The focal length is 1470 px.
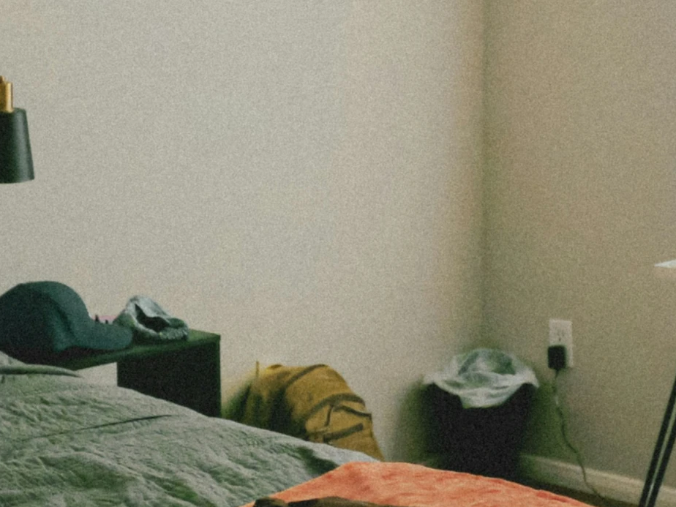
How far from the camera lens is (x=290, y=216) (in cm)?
367

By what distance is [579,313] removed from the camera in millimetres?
3991

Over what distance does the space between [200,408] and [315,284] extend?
2.20 feet

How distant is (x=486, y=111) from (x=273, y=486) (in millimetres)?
2320

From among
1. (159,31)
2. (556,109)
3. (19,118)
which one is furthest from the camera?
(556,109)

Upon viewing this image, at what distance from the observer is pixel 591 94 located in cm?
387

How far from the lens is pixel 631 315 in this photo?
387 cm

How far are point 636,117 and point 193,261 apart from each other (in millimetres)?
1203

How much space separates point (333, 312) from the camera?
12.5 feet

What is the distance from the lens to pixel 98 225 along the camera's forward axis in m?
3.27

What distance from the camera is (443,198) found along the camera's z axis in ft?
13.3

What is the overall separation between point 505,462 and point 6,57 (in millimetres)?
1750

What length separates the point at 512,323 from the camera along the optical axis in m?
4.17

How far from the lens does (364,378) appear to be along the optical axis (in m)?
3.93

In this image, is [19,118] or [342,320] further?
[342,320]

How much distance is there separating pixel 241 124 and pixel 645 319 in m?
1.19

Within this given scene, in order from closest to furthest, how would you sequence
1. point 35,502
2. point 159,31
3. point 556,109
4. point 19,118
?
point 35,502
point 19,118
point 159,31
point 556,109

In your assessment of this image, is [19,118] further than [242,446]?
Yes

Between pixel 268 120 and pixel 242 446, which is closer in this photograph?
pixel 242 446

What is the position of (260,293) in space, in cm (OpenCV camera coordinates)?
(-18, 10, 363)

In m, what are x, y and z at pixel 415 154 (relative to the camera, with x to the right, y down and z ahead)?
(0.21, -0.27, 3.96)

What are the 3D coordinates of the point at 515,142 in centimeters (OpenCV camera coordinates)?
(49, -31, 407)

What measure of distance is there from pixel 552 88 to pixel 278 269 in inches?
36.1
